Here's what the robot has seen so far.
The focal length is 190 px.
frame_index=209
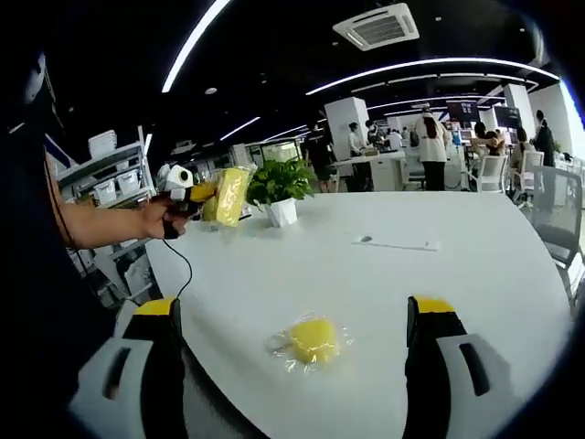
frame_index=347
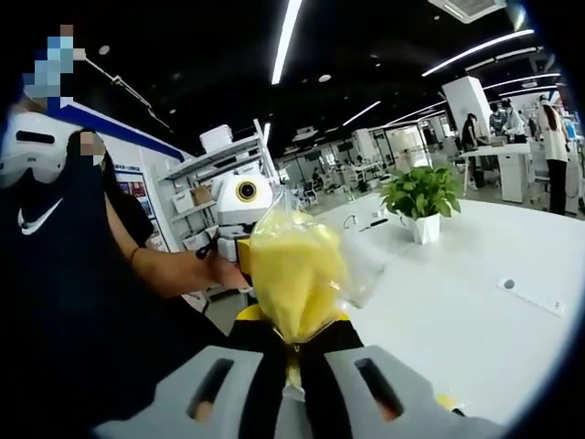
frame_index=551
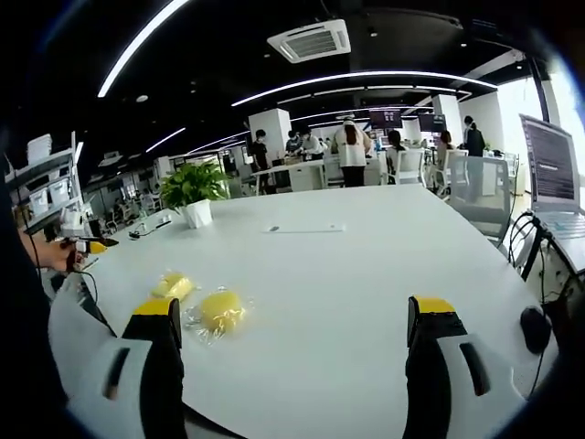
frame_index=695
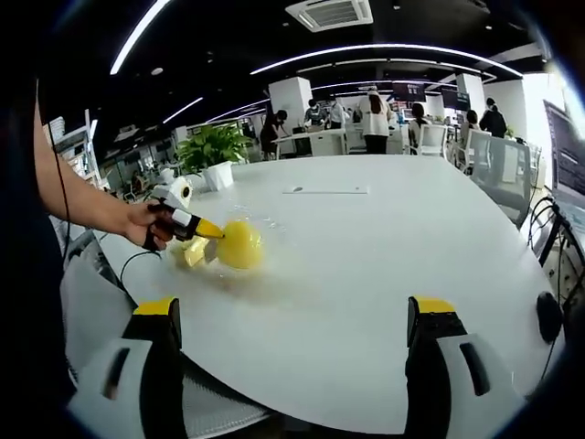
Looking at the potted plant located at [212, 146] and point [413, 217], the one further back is the potted plant located at [212, 146].
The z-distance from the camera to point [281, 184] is thirty-one inches.
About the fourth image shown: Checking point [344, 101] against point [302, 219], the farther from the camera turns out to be point [344, 101].
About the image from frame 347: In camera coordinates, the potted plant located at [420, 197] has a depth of twenty-two inches.
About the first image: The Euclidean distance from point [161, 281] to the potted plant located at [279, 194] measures twenty-six inches.
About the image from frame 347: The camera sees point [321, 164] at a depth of two hundred twenty-two inches.
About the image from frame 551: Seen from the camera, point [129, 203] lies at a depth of one hundred seventy-one inches.
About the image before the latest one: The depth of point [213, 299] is twelve inches.
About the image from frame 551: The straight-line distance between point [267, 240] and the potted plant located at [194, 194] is eighteen inches.
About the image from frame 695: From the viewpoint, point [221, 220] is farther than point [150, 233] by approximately eleven inches.
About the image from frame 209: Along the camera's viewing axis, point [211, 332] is fourteen inches out.
